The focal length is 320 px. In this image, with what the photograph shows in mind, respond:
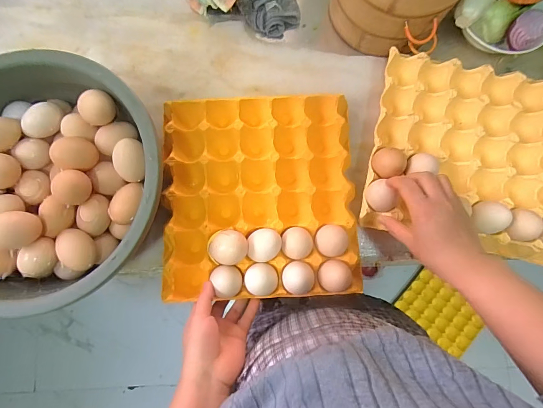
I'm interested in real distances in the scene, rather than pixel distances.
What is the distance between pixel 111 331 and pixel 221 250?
997 mm

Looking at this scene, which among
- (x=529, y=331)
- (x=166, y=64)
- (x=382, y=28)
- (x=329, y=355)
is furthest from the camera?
(x=166, y=64)

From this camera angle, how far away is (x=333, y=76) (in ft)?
1.680

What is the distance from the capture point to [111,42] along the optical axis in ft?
1.696

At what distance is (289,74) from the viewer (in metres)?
0.516

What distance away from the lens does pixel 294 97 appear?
0.463m

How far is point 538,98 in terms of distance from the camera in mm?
482

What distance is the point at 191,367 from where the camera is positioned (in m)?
0.337

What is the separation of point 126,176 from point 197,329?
0.206m

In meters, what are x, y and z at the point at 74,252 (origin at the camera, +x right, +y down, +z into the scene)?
(-0.243, 0.059, 0.387)

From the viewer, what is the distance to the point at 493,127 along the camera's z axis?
0.489 m

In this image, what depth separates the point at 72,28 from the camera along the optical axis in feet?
1.699

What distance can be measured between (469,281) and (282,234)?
0.709 ft

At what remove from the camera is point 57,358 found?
1.084 m

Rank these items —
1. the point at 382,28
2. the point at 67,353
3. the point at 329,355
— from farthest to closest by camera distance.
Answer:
1. the point at 67,353
2. the point at 382,28
3. the point at 329,355

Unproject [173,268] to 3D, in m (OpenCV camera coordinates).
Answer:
(-0.132, 0.086, 0.421)

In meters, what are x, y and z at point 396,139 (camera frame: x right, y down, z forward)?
(0.189, -0.097, 0.482)

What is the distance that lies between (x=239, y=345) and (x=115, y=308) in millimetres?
960

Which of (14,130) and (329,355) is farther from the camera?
(14,130)

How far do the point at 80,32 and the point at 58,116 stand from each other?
0.649 feet

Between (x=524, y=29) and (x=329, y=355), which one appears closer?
(x=329, y=355)

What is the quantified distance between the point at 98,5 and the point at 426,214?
0.602 m

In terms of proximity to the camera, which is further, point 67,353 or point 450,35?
point 67,353
